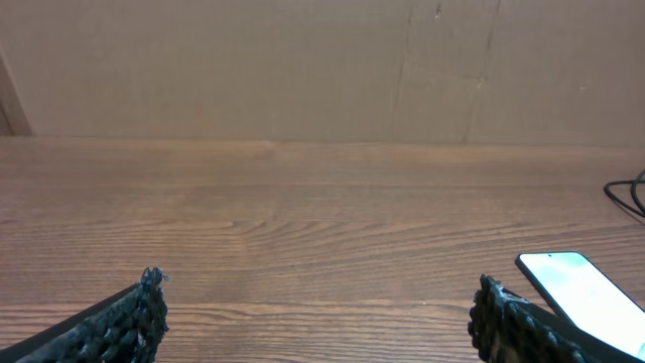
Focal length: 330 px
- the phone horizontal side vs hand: right
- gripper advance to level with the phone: 6.1 inches
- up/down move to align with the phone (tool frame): down: 6.4 inches
